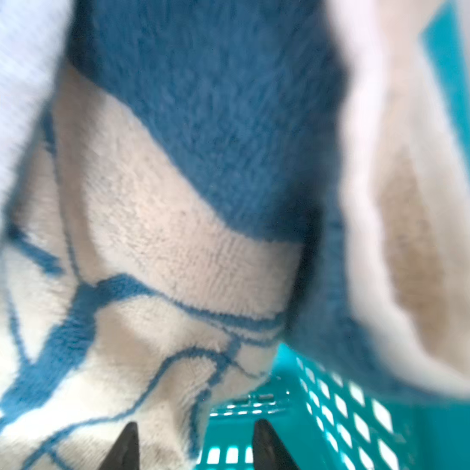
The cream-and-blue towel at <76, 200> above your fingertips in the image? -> yes
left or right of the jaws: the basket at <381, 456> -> right
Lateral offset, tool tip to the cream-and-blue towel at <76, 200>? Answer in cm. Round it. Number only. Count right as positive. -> -3
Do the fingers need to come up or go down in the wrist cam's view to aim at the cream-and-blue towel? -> up
